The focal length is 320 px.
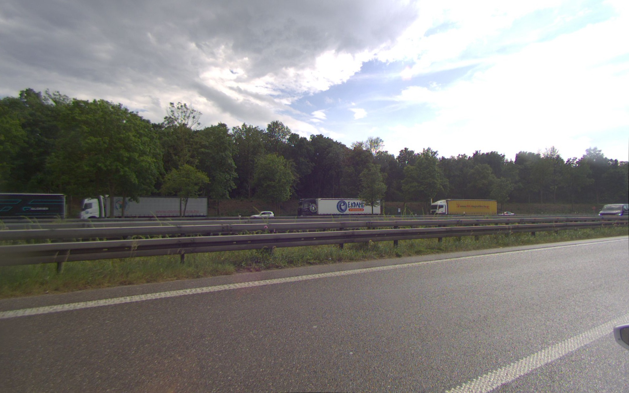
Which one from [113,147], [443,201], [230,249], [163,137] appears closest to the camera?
[230,249]

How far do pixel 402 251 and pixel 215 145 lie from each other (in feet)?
200

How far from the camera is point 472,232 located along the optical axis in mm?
11239

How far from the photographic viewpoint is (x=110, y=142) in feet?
108

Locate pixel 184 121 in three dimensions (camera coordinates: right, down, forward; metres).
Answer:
(-14.80, -8.39, 36.18)

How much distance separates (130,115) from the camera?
104ft

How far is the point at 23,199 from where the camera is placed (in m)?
41.3

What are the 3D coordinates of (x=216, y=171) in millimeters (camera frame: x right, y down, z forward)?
(-18340, -4763, 58818)

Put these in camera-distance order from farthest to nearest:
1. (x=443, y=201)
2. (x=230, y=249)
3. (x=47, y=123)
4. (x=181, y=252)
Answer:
(x=443, y=201) > (x=47, y=123) > (x=230, y=249) > (x=181, y=252)

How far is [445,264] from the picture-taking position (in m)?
7.56

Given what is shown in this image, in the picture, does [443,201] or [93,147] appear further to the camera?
[443,201]

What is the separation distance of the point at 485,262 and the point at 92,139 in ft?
108

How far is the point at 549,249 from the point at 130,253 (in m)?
11.3

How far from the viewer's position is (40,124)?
1884 inches

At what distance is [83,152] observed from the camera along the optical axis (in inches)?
1216

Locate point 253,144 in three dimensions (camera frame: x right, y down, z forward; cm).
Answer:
(-1405, -1159, 7150)

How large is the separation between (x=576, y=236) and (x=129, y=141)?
34.9 m

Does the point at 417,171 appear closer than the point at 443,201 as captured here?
Yes

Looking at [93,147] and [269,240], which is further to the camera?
[93,147]

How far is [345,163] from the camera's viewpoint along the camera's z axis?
69952 millimetres

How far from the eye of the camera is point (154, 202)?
48077 mm

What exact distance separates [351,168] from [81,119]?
155ft

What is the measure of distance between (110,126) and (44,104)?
30.8 metres
